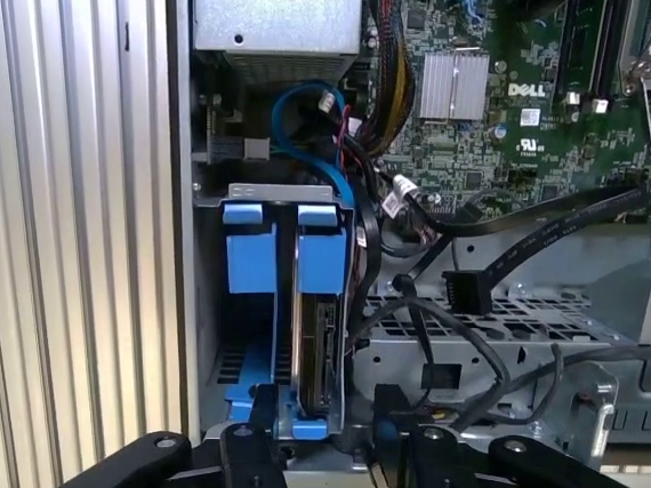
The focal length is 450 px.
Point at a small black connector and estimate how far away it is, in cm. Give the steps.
Pixel: (467, 288)
Edge pixels: (448, 293), (490, 293)
Apparent size = 490 - 448 = 42 px
Actual size ≈ 1.3 cm
Depth = focal length * actual size / apparent size = 450 * 1.3 / 42 = 13.9 cm
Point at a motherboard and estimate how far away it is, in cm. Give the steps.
Pixel: (529, 128)
Edge pixels: (517, 8), (517, 197)
Apparent size = 197 - 8 = 189 px
Actual size ≈ 12.4 cm
Depth = focal length * actual size / apparent size = 450 * 12.4 / 189 = 29.5 cm
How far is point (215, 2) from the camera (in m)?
0.164
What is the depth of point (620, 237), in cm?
35.1
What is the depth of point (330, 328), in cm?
21.1
